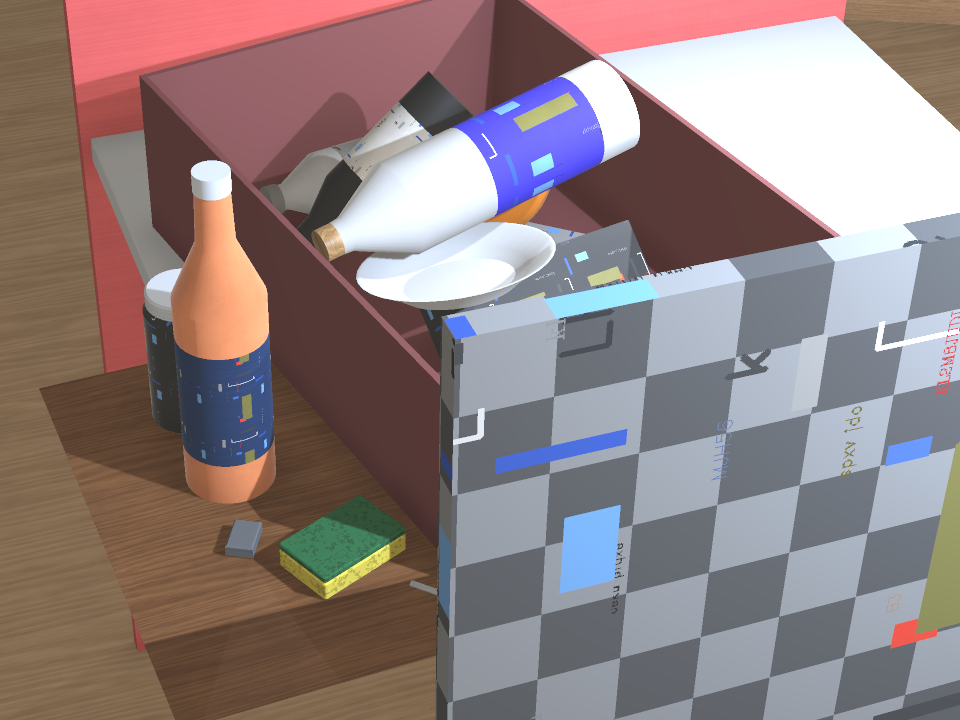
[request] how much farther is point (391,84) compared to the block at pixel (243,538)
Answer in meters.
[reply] Seen from the camera, point (391,84) lies further off than the block at pixel (243,538) by about 0.44 m.
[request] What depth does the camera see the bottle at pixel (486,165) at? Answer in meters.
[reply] The bottle at pixel (486,165) lies at roughly 1.77 m from the camera.
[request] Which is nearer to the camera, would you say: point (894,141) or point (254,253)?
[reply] Between point (894,141) and point (254,253), the one closer to the camera is point (254,253).
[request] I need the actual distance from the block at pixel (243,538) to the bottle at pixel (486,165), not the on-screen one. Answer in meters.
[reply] A string stretched from the block at pixel (243,538) to the bottle at pixel (486,165) would measure 0.39 m.
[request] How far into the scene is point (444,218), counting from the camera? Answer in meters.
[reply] Point (444,218) lies at roughly 1.76 m from the camera.
